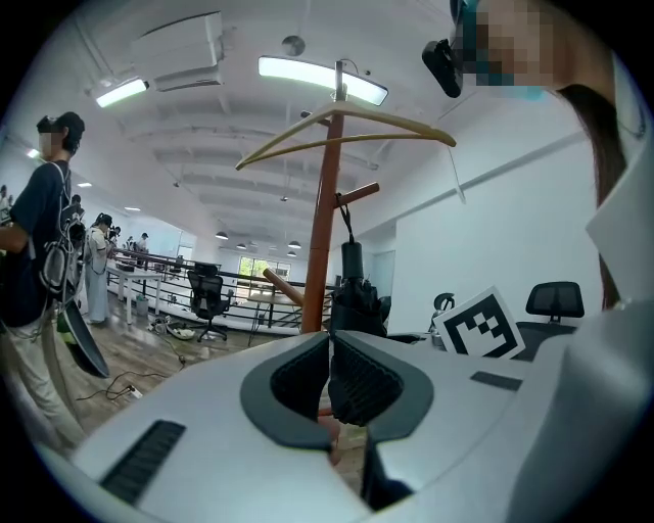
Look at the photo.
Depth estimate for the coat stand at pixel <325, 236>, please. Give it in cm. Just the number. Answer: 24.4
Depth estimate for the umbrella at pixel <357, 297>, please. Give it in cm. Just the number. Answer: 20.0
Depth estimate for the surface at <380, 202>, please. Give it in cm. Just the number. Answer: 243.2
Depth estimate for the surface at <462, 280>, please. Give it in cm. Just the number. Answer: 108.3
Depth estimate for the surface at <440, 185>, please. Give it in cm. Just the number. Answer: 131.4
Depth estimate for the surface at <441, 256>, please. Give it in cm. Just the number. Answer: 132.4
